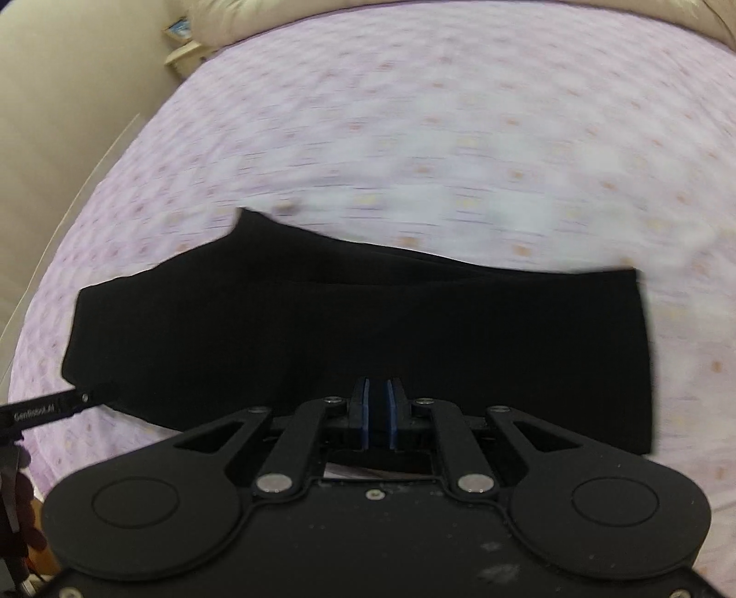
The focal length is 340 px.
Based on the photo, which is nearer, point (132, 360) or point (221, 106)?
point (132, 360)

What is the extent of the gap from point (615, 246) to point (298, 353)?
0.795ft

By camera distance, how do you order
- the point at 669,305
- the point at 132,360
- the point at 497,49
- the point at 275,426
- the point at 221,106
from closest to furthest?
1. the point at 275,426
2. the point at 669,305
3. the point at 132,360
4. the point at 497,49
5. the point at 221,106

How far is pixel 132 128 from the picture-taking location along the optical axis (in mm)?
1080

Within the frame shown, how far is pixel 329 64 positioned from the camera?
430 mm

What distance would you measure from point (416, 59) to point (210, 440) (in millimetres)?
497

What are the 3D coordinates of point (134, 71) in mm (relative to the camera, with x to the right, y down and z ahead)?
(-1163, -1128, 981)

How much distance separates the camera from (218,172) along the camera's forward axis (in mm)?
360

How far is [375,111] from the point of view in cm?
33.3

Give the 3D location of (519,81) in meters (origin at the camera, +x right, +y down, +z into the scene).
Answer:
(0.165, -0.270, 0.309)

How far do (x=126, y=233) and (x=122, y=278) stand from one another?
11.7cm

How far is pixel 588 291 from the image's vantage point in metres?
0.192

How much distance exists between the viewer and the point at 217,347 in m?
0.238

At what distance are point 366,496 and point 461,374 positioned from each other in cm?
14.7

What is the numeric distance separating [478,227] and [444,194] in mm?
43

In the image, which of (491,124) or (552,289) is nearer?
(552,289)

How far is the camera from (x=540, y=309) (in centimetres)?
19.3

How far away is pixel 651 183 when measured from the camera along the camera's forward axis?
21.7 centimetres

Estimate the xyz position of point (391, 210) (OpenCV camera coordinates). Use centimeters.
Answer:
(0.9, -7.9, 26.4)

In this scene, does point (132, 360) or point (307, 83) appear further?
point (307, 83)

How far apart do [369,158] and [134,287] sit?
0.922 ft

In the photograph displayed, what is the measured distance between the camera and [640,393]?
15.6 cm

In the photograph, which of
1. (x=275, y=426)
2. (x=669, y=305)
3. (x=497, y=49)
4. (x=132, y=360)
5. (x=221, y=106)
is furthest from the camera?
(x=221, y=106)
